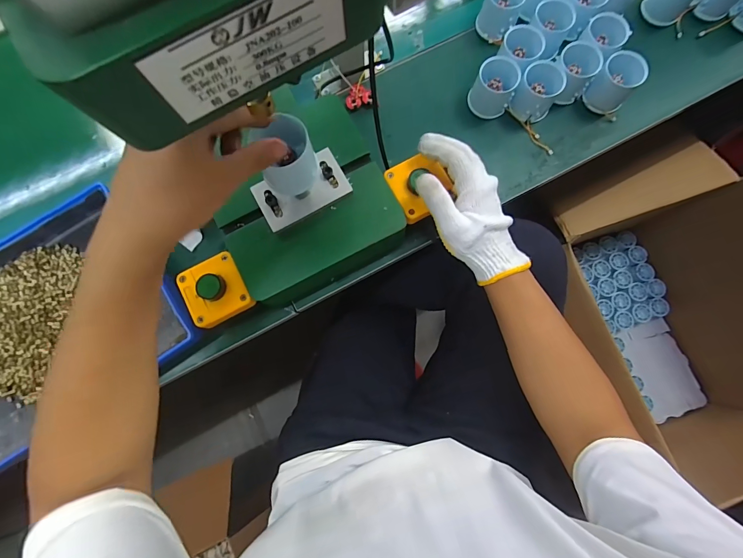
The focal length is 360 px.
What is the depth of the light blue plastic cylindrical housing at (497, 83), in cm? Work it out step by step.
Opposite edges: (508, 57), (480, 118)
Physical span: about 8.8 cm
Apparent span = sqrt((508 - 480)^2 + (118 - 57)^2) = 67 px
Distance from the camera = focal length * physical span / apparent span = 360 * 8.8 / 67 = 47.3 cm
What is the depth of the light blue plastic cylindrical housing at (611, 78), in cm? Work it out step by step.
Opposite edges: (640, 54), (591, 111)
Physical span: about 9.9 cm
Apparent span = sqrt((640 - 591)^2 + (111 - 54)^2) = 75 px
Distance from the camera = focal length * physical span / apparent span = 360 * 9.9 / 75 = 47.5 cm
